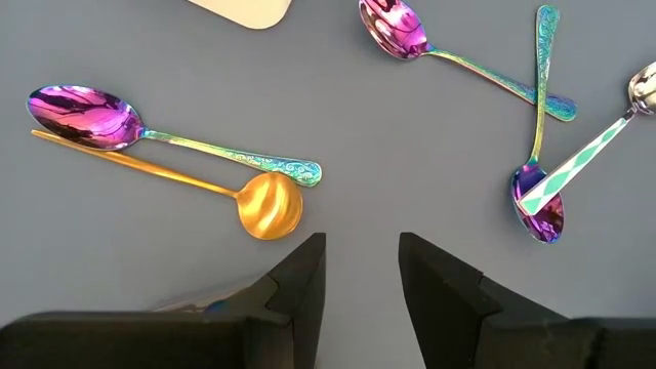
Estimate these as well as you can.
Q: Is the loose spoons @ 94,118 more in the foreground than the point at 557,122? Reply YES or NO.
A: YES
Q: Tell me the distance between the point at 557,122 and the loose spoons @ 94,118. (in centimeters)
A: 36.0
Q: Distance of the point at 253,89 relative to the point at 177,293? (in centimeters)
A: 16.4
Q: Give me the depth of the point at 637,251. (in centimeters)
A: 28.6
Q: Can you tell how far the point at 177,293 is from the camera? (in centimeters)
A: 24.4
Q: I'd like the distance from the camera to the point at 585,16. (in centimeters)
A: 29.3
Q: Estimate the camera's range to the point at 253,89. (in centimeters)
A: 25.9
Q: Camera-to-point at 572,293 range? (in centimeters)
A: 27.8
